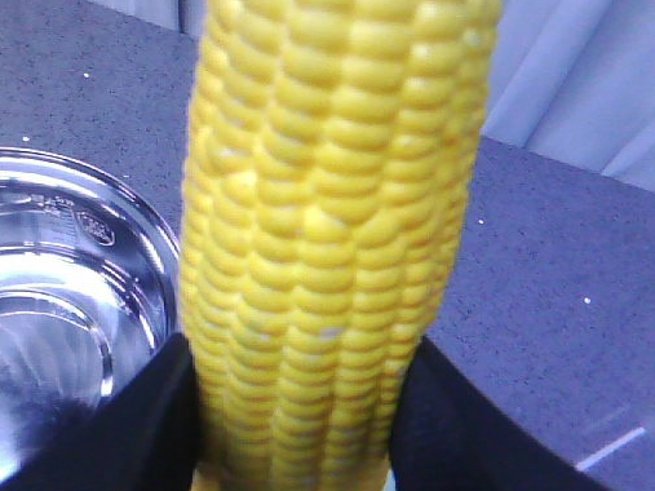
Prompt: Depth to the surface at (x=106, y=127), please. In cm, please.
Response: 55.7 cm

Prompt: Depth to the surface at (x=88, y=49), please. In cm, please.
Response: 60.6 cm

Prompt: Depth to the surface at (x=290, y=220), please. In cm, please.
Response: 9.1 cm

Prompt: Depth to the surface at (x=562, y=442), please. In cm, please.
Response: 48.0 cm

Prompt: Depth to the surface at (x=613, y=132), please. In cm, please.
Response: 65.5 cm

